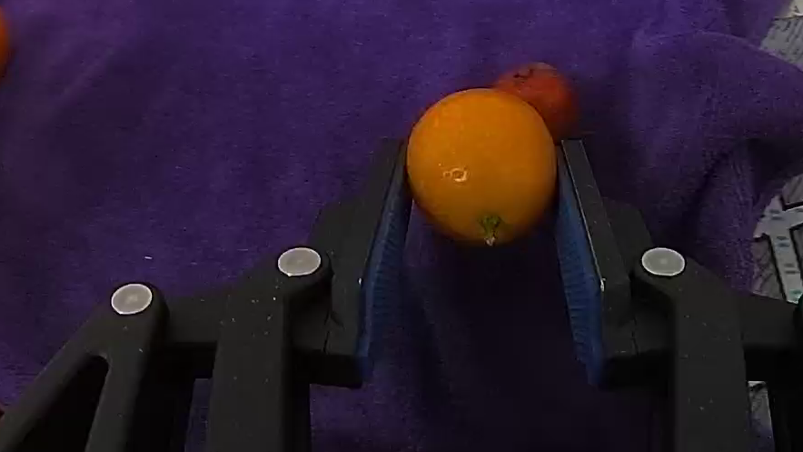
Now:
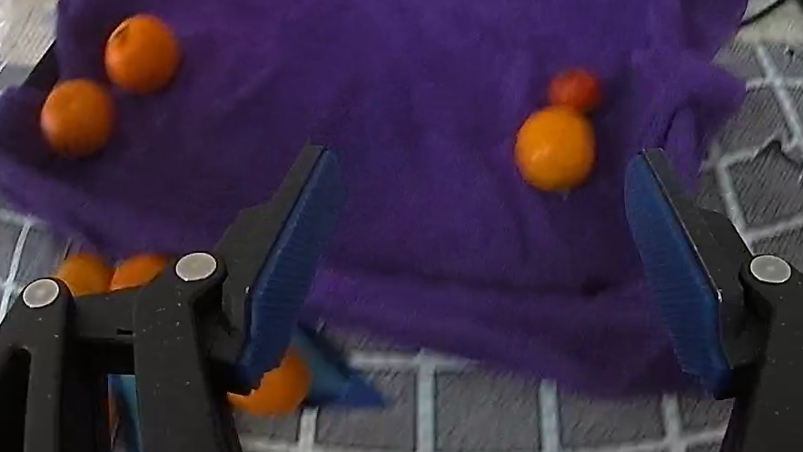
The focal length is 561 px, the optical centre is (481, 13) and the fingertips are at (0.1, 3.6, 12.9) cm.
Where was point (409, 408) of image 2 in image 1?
out of view
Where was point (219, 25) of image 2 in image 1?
[62, 1]
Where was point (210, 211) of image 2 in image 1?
[12, 261]
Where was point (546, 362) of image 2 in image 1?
out of view
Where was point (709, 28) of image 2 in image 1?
out of view
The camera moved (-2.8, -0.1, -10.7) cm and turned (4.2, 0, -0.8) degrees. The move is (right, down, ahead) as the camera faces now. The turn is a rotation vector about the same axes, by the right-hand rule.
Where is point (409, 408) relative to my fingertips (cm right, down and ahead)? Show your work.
Same point in image 1: out of view, so can't triangulate
Depth by eye ≈ 15.9 cm
Right of the camera ≈ -2.5 cm
Down from the camera ≈ 13.8 cm
Offset = (right, down, depth) − fingertips = (-2.5, 13.8, 15.9) − (0.1, 3.6, 12.9) = (-2.6, 10.2, 3.0) cm
Between the fingers? no
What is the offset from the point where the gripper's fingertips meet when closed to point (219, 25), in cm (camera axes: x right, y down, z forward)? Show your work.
Same point in image 1: (62, 1)
Lens distortion: too large to triangulate
Depth by eye ≈ 30.1 cm
Right of the camera ≈ -15.2 cm
Down from the camera ≈ 0.7 cm
Offset = (right, down, depth) − fingertips = (-15.2, 0.7, 30.1) − (0.1, 3.6, 12.9) = (-15.3, -2.9, 17.2) cm
Between the fingers? no
